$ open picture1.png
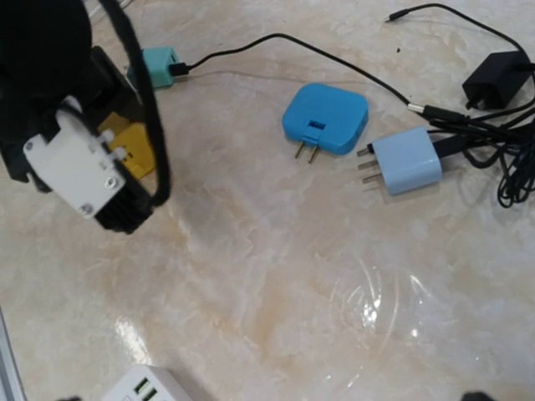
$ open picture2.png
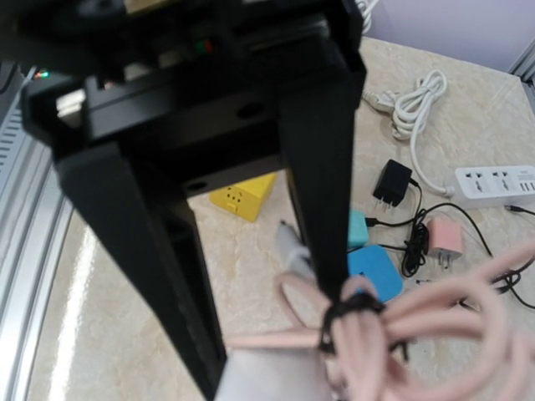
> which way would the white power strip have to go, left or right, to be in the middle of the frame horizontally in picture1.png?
right
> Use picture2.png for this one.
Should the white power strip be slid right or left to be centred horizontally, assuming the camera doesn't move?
left
